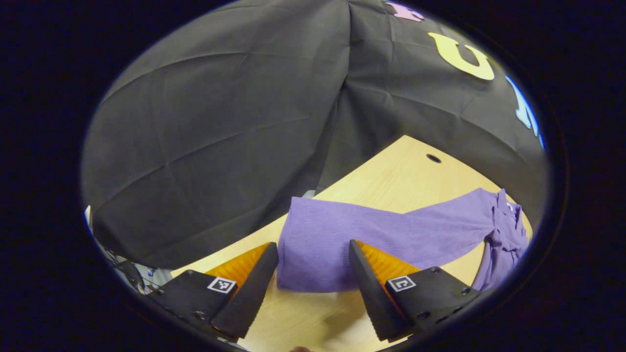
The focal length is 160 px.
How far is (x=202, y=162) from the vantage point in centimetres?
48.3

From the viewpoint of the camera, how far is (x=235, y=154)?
58.4cm

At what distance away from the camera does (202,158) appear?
479 mm

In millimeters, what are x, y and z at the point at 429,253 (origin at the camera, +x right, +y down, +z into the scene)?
(159, 114, 145)

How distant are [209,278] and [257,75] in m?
0.682

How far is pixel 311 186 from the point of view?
114.1cm

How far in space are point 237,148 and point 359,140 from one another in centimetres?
71.6

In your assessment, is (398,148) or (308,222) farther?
(398,148)

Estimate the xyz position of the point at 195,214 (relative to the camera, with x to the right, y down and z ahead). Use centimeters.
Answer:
(-52.2, 18.0, 53.8)

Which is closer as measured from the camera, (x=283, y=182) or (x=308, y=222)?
(x=308, y=222)

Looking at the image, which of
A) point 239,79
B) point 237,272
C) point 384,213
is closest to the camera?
point 237,272

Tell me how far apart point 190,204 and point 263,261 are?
2.043 ft

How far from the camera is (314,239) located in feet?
0.549

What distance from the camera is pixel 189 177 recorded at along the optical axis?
46.1cm

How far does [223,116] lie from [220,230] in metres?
0.624

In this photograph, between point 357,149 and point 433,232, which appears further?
point 357,149

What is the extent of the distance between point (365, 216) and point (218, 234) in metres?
0.797

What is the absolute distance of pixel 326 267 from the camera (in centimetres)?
13.8

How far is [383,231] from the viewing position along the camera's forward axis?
180 millimetres

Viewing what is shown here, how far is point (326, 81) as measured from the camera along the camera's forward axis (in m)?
0.711

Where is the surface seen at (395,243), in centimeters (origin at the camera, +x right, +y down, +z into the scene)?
(10.5, 9.3, 16.4)

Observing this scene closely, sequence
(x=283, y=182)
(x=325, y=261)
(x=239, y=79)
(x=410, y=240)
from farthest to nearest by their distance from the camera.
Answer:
(x=283, y=182) > (x=239, y=79) > (x=410, y=240) > (x=325, y=261)

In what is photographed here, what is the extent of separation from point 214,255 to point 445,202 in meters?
0.392
